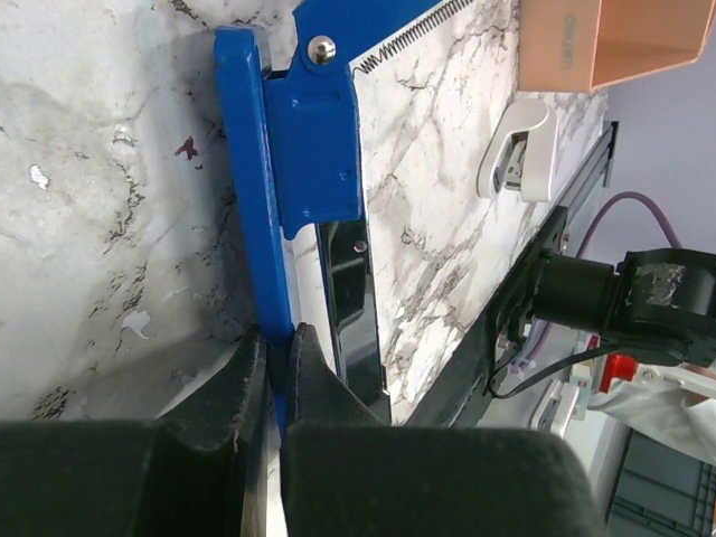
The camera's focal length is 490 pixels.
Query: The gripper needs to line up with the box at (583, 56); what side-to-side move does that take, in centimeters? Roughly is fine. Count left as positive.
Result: -17
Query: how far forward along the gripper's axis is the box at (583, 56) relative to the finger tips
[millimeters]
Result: 195
